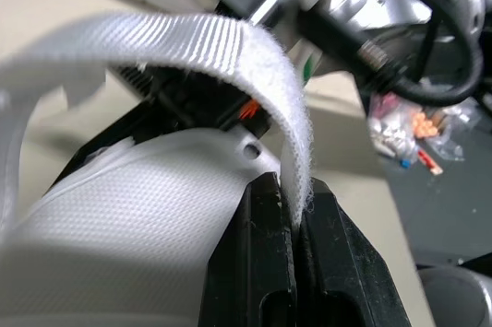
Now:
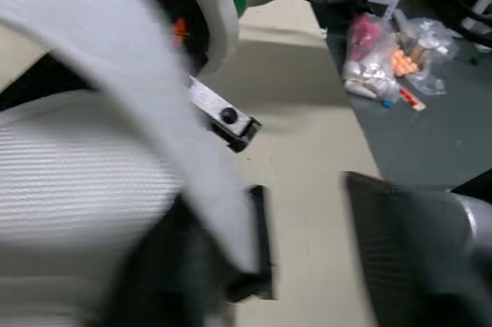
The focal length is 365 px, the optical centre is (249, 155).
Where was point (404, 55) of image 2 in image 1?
[426, 118]
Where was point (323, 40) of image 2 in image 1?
[360, 110]
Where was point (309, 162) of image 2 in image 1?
hidden
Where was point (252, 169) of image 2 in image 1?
hidden
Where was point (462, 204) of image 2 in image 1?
[479, 284]
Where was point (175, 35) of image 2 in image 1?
[252, 110]
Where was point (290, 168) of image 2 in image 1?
hidden
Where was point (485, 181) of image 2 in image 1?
out of view
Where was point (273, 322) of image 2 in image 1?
out of view
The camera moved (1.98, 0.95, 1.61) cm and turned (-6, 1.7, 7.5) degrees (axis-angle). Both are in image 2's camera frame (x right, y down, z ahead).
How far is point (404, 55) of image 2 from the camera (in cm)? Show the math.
Same point in image 1: (426, 118)
Lens distortion: small
With the camera's turn undone = (426, 118) rotated by (6, -1.7, -7.5) degrees = (407, 57)
Parallax in x = 407 - 404 = 3 px, too small to triangulate
Depth: about 157.9 cm
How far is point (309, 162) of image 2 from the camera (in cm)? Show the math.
Same point in image 1: hidden, so can't triangulate
Depth: about 19.8 cm
